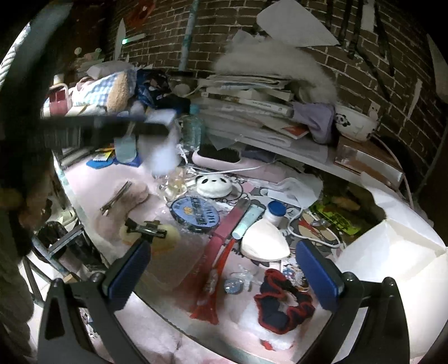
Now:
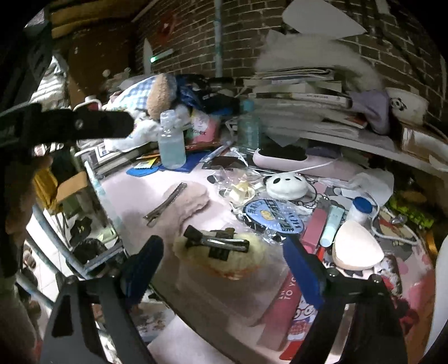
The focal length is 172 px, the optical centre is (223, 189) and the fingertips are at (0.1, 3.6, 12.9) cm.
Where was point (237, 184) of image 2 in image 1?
[172, 182]
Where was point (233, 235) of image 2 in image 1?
[157, 226]
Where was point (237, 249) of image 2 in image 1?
[158, 235]
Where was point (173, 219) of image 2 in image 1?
[120, 210]
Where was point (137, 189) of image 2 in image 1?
[94, 181]
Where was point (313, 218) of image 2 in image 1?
[229, 215]
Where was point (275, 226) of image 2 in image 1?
[192, 220]
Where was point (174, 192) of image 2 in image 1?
[121, 189]
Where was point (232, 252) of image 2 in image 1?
[155, 238]
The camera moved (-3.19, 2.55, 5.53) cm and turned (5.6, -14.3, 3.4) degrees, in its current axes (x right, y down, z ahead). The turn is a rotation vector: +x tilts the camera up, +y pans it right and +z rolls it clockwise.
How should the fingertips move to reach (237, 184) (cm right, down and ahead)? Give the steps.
Same point in image 1: (172, 182)
Lens distortion: too large to triangulate
Depth by eye: about 26.1 cm
Right of the camera = (x - centre x) * depth / focal length = (237 - 223) * 26.1 / 172 = 2.1 cm
Down from the camera = (y - centre y) * depth / focal length = (184 - 189) * 26.1 / 172 = -0.8 cm
Offset = (right, down, depth) - fingertips = (2.1, -0.8, 26.1) - (0.1, 3.6, 12.9) = (2.0, -4.4, 13.2) cm
Is that point where the fingertips would close? no
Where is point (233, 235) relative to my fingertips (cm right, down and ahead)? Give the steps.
Same point in image 1: (157, 226)
Lens distortion: too large to triangulate
Depth by eye: about 12.8 cm
Right of the camera = (x - centre x) * depth / focal length = (233 - 223) * 12.8 / 172 = 0.7 cm
Down from the camera = (y - centre y) * depth / focal length = (235 - 189) * 12.8 / 172 = 3.4 cm
Offset = (right, down, depth) - fingertips = (0.7, 3.4, 12.8) - (0.1, 3.6, 12.9) = (0.6, -0.2, -0.1) cm
Is that point where the fingertips would close? yes
